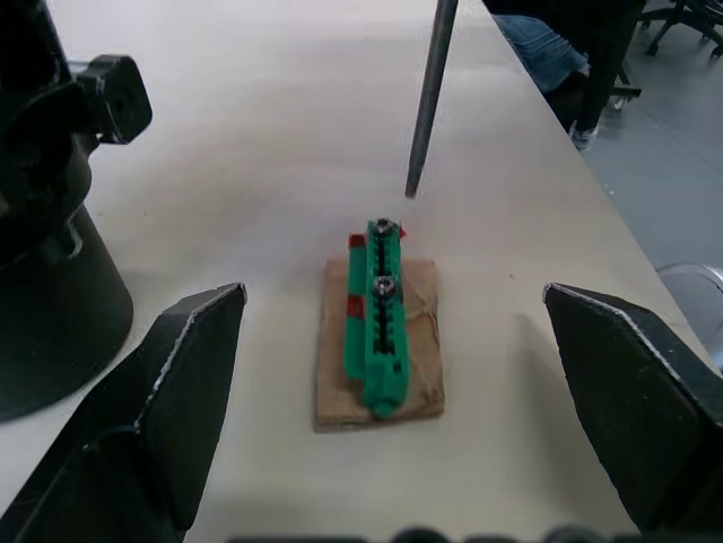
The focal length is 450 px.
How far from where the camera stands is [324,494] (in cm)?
8.2

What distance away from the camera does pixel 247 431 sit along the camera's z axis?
90 mm

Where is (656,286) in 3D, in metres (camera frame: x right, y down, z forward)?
(0.080, 0.004, 0.118)

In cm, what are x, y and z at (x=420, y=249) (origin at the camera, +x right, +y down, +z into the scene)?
(1.8, -0.6, 12.9)

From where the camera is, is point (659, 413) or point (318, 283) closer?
point (659, 413)

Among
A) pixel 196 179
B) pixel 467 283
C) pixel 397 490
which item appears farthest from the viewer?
pixel 196 179

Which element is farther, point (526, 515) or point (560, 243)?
point (560, 243)

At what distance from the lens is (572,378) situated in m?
0.089

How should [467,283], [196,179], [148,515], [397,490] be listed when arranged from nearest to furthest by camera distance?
1. [148,515]
2. [397,490]
3. [467,283]
4. [196,179]

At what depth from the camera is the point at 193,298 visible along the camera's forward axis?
0.090m

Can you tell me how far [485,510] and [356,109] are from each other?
6.52 inches

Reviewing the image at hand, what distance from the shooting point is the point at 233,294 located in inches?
3.79

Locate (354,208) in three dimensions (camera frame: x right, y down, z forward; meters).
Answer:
(-0.002, -0.020, 0.144)

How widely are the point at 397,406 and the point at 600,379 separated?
0.126 ft

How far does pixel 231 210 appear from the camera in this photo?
144 mm

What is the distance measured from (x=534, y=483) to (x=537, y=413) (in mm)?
15

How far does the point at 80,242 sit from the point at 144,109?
0.029m

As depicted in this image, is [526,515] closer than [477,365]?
Yes

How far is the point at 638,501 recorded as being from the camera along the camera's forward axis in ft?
0.218

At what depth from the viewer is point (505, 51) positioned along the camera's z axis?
0.804 ft

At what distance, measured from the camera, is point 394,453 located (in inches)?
3.44

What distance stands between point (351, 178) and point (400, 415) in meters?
0.091

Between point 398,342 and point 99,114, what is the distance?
0.218ft
